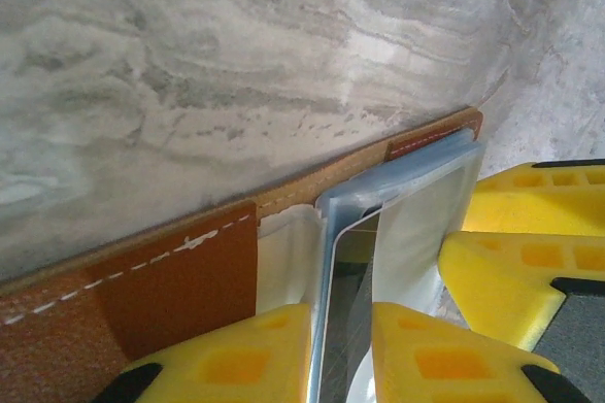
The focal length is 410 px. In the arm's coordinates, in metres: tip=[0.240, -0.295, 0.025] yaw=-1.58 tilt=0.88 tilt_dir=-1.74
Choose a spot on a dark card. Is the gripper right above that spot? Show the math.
Dark card: at (346, 296)
Going straight down, the gripper lands at: (325, 314)
Offset right in the picture: about 0.007 m
Offset up in the picture: about 0.001 m
Picture right, in the arm's axes = (cos(yaw), sin(yaw)) = (cos(-1.58), sin(-1.58)) = (-0.009, -1.000)
Picture up, in the arm's axes = (-sin(yaw), cos(yaw)) = (1.000, -0.009)
Move = offset right * picture right + offset up * picture up = 0.007 * (-0.009, -1.000) + 0.001 * (1.000, -0.009) = (0.001, -0.007) m
New position = tip + move = (0.240, -0.295) + (0.001, -0.007) = (0.241, -0.302) m
Distance to move = sqrt(0.001^2 + (-0.007)^2) = 0.007 m
Lined up (within 0.02 m)? 0.007 < 0.02, so yes
